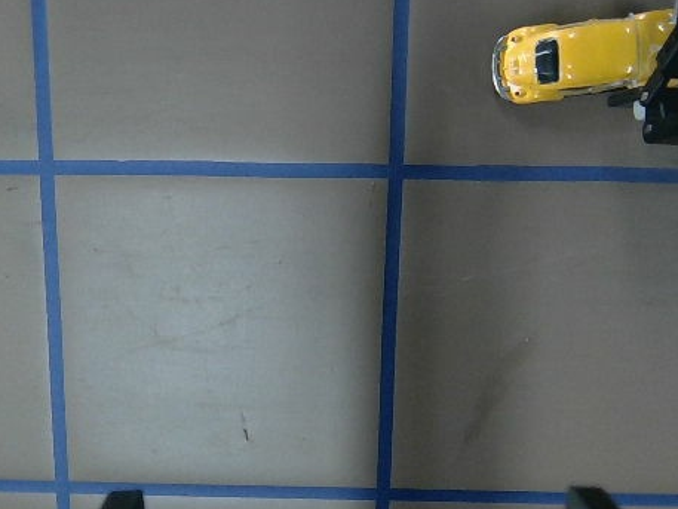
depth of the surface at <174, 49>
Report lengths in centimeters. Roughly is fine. Roughly 45 cm from the viewpoint.
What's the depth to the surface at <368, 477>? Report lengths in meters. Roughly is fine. Maybe 0.51 m.
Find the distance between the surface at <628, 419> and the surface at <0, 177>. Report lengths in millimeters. roughly 478 mm
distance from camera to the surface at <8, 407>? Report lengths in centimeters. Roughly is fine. Roughly 50 cm from the viewpoint.
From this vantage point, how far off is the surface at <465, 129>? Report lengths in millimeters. Depth: 467 mm.
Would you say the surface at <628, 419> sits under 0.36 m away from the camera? no
